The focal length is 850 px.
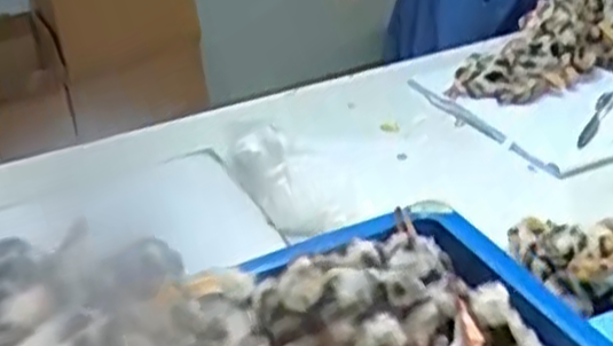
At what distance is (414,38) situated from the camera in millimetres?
1515

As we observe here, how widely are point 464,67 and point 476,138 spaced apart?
138 millimetres

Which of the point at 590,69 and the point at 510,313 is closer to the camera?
the point at 510,313

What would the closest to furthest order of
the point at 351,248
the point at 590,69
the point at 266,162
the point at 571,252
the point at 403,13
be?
the point at 351,248
the point at 571,252
the point at 266,162
the point at 590,69
the point at 403,13

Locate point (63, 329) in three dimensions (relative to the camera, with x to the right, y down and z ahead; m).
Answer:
(-0.107, 0.069, 0.374)

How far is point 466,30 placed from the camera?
1.424 metres

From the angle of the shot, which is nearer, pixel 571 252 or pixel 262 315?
pixel 262 315

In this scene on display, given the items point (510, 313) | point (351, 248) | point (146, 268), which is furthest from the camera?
point (351, 248)

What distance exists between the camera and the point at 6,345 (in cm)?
38.8

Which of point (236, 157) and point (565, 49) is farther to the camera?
point (565, 49)

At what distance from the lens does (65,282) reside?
1.320 feet

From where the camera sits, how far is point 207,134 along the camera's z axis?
3.532ft

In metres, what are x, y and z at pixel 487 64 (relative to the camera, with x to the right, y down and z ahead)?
(0.224, -0.134, 1.053)

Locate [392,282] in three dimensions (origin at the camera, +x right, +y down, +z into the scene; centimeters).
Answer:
(4.6, 5.9, 45.9)

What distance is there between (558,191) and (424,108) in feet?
0.754

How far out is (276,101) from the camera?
1097 millimetres

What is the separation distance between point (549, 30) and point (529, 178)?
294 mm

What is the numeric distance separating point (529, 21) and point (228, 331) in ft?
2.698

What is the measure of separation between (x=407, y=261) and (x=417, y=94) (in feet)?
1.852

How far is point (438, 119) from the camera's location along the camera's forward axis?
101.2 cm

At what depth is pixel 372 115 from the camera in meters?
1.026

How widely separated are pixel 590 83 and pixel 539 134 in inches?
5.38

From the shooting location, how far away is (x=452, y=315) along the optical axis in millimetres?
466
